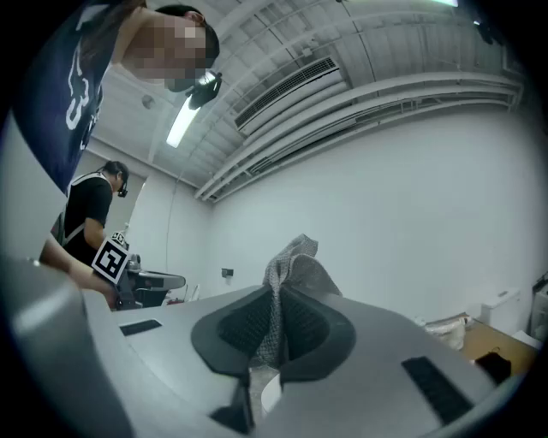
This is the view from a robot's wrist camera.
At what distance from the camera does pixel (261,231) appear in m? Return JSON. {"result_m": 1.81}
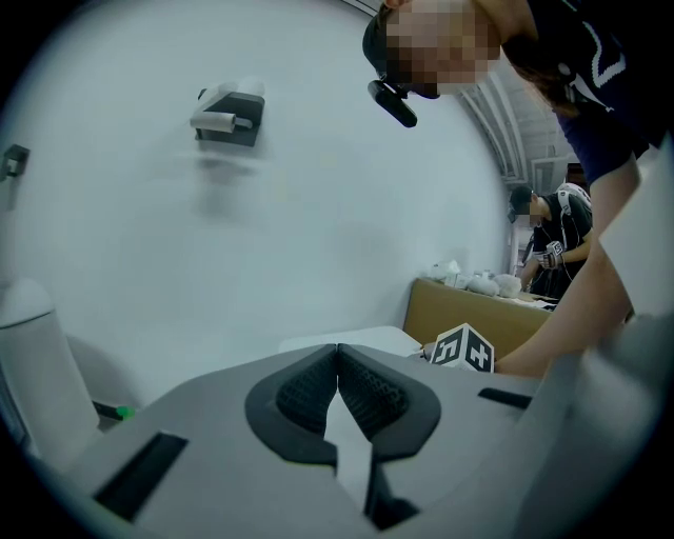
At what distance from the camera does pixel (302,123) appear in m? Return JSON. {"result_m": 0.41}
